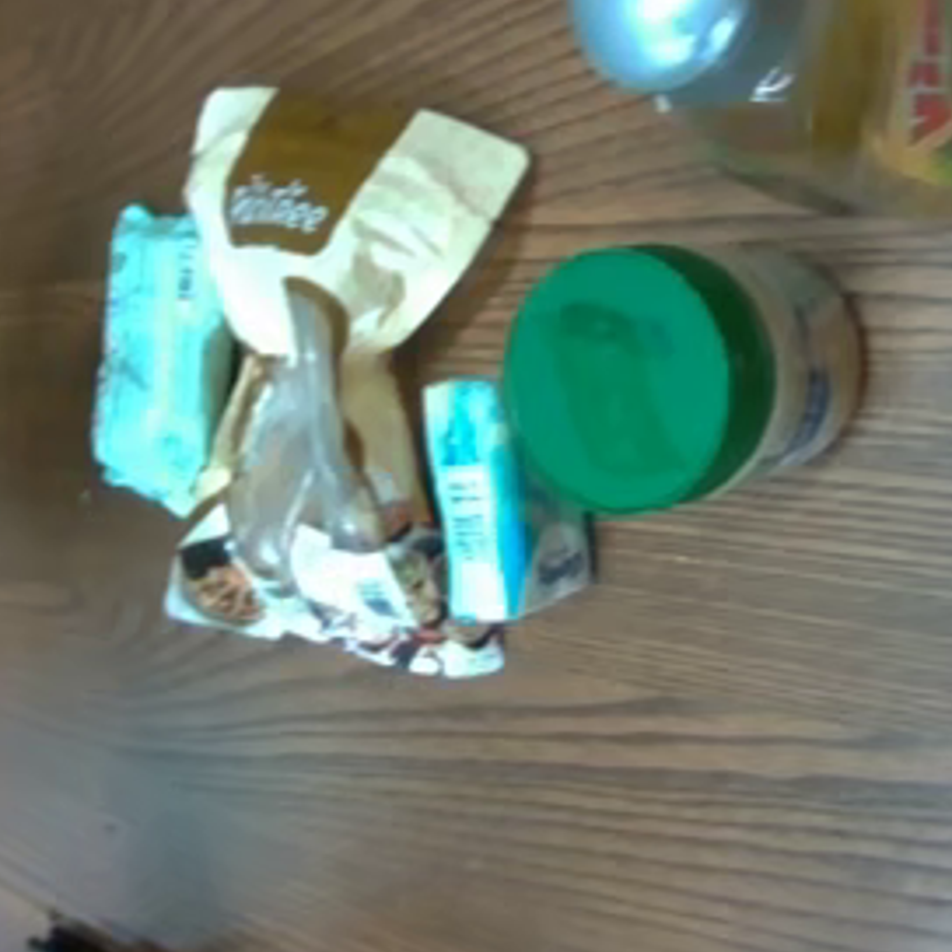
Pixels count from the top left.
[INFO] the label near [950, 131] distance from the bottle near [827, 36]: 5.9 centimeters
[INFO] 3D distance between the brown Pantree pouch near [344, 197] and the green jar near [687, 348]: 15.7 centimeters
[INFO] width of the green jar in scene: 5.9 centimeters
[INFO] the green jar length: 9.7 centimeters
